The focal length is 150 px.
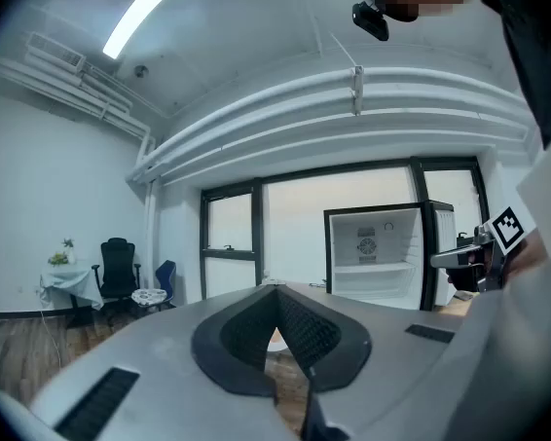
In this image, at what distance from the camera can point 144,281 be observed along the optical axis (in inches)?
66.04

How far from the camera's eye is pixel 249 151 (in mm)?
1412

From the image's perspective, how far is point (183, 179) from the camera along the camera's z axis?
1754 mm

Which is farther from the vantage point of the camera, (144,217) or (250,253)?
(144,217)

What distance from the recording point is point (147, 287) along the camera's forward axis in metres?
1.65

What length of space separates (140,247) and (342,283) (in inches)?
104.07

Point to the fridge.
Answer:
(376, 256)

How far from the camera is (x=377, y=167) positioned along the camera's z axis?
3.952 ft

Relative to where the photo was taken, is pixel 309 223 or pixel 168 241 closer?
pixel 309 223

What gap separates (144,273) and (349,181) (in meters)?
2.94

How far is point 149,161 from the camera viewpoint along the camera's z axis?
1.31 metres

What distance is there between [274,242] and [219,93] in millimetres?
2144

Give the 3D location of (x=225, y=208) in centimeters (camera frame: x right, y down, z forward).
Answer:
(-64.6, -14.9, 182.8)

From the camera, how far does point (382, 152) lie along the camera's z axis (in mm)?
1051

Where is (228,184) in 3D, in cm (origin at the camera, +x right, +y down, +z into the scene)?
(-60.6, -46.2, 179.8)

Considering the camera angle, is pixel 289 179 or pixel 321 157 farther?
pixel 289 179

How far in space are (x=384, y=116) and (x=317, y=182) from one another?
0.85 m

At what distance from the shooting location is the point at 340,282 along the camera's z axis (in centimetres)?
72.0
